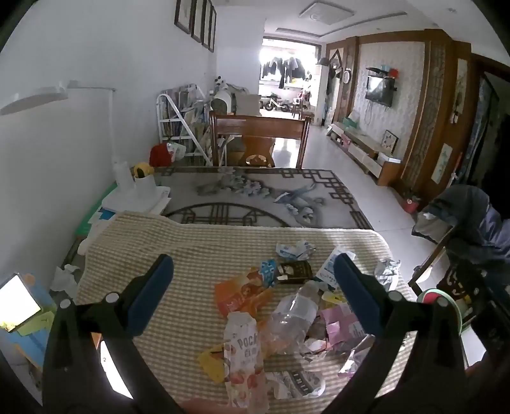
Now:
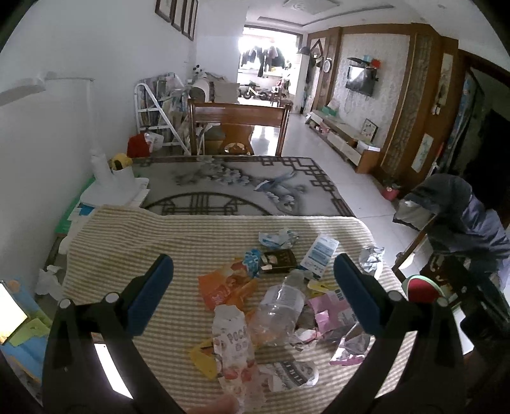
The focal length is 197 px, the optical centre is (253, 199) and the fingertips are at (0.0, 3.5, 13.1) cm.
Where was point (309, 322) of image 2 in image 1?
[320, 333]
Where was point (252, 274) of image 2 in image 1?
[268, 283]
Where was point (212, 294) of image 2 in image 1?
[226, 301]
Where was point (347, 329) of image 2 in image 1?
[358, 342]
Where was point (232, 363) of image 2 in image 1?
[240, 368]
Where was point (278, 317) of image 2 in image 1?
[288, 326]
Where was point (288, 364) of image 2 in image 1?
[296, 373]
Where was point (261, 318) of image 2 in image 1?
[272, 327]
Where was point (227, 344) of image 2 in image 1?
[237, 349]
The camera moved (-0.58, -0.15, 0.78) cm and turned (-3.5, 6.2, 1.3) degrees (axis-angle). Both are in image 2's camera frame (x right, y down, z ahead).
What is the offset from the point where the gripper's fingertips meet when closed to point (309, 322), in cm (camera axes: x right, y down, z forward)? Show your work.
In image 1: (320, 333)
Lens distortion: too large to triangulate
Estimated depth ≈ 23.1 cm
Right of the camera ≈ 7.9 cm
Down from the camera ≈ 17.5 cm
Offset = (right, down, depth) - fingertips = (7.9, 17.5, 23.1) - (0.0, 3.5, 13.1) = (7.9, 14.0, 10.0) cm
Between the fingers? no
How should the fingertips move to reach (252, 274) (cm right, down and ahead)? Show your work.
In image 1: (268, 283)
Lens distortion: small
With the camera's turn undone = (268, 283) rotated by (3.5, -6.2, -1.3) degrees = (248, 269)
Disparity in y = 269 - 274 = -5 px, too small to triangulate
Estimated depth ≈ 31.3 cm
Right of the camera ≈ -0.1 cm
Down from the camera ≈ 12.5 cm
Offset = (right, down, depth) - fingertips = (-0.1, 12.5, 31.3) - (0.0, 3.5, 13.1) = (-0.1, 9.0, 18.2) cm
Between the fingers? no
